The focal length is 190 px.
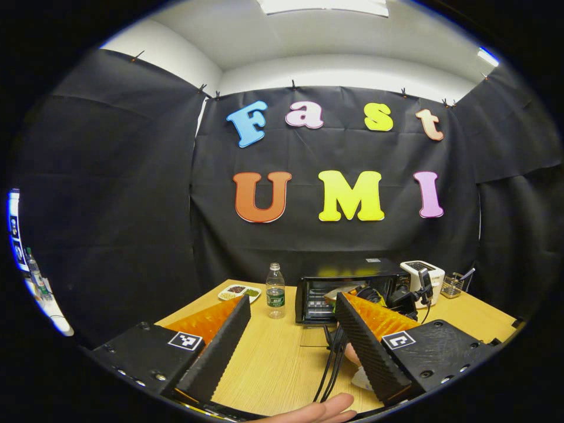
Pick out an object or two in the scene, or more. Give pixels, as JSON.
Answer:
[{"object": "water bottle", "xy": [275, 291]}, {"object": "white toaster", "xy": [435, 288]}, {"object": "oven", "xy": [341, 282]}]

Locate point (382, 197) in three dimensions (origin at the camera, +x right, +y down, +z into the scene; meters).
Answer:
(0.499, -0.085, 0.836)

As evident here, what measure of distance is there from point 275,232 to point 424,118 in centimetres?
123.6

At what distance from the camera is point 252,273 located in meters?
0.899

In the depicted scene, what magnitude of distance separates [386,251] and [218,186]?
927 mm

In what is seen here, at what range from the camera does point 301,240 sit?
2.877 feet

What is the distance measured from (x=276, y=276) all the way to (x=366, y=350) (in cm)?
46.8

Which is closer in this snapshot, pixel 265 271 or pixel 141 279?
pixel 141 279

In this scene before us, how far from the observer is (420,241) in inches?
29.51

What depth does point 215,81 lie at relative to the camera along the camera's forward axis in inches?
41.92

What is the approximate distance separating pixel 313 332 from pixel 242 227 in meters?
0.652

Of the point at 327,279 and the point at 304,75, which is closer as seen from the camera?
the point at 327,279

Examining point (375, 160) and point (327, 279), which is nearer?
point (327, 279)

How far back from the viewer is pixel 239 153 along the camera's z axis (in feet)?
3.210

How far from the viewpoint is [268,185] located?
0.938 meters

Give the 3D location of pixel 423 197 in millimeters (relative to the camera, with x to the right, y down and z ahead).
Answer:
(721, -87, 763)

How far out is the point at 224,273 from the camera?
3.050 ft

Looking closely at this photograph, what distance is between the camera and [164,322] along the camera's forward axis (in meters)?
0.377
